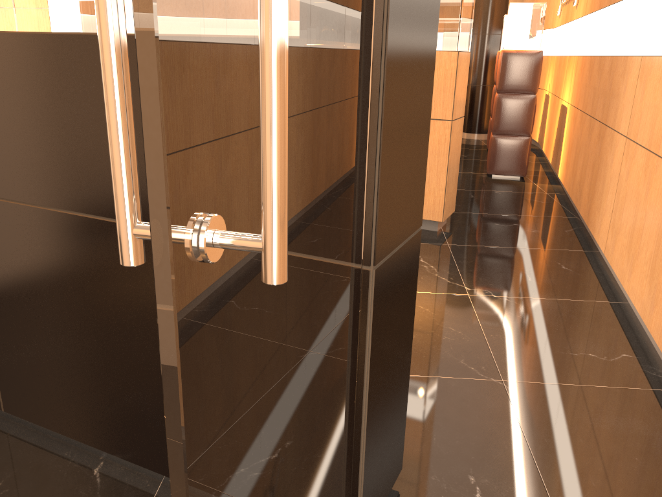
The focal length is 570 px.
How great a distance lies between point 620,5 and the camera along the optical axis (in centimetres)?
445

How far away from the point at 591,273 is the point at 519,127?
10.7 feet

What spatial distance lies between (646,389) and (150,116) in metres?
2.79

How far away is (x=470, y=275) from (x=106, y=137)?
2.84 metres

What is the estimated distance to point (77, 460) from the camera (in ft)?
6.81

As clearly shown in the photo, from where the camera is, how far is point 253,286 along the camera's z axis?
67cm

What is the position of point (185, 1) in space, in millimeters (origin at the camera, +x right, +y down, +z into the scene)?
(-116, -196, 456)

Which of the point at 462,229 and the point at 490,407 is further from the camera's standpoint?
the point at 462,229

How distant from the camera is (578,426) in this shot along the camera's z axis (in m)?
2.35

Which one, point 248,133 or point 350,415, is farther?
point 350,415

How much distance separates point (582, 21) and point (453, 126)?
9.44 ft

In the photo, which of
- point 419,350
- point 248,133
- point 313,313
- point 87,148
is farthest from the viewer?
point 419,350

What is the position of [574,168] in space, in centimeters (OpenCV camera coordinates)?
(242, -80, 572)

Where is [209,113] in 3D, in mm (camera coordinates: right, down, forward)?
(-109, -122, 518)

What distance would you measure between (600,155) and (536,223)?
2.83 feet

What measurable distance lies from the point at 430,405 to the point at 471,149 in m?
7.34

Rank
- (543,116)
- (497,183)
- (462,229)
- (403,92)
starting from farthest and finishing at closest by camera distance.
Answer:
(543,116)
(497,183)
(462,229)
(403,92)

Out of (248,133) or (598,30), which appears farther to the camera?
(598,30)

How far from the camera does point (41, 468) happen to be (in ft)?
6.67

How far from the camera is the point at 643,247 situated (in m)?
3.20

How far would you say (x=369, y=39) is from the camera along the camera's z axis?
1171 millimetres

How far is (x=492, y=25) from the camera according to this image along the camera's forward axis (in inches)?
380

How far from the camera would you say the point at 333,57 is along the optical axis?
36.0 inches
